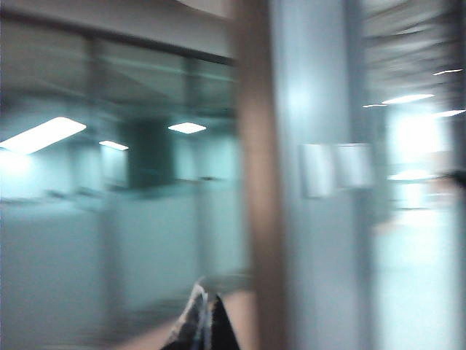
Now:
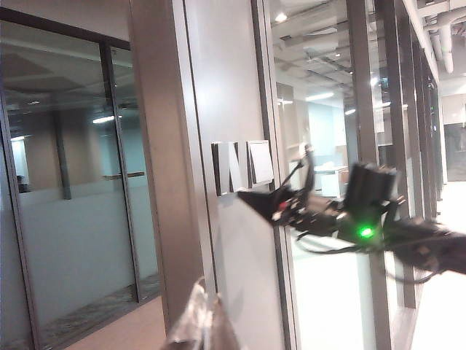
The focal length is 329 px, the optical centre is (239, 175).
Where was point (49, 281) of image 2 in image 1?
[131, 274]
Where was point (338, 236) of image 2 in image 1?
moved
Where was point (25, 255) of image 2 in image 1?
[113, 248]
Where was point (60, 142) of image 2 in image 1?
[144, 148]
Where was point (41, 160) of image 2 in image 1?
[129, 163]
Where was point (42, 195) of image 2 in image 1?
[129, 195]
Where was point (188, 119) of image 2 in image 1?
[279, 121]
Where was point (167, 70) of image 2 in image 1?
[262, 74]
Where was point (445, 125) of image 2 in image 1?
out of view
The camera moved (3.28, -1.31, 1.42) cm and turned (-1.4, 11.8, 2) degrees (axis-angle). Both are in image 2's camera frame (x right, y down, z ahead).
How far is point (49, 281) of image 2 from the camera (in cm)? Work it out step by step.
In image 1: (131, 274)
Lens distortion: small
With the camera's turn undone = (131, 274) rotated by (1.4, -11.8, -2) degrees = (54, 279)
Shift in x = 54 - 49 = 5 px, too small to triangulate
Estimated depth: about 276.4 cm
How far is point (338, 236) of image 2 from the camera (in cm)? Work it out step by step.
In image 1: it moved, so can't triangulate
Estimated depth: about 44.9 cm
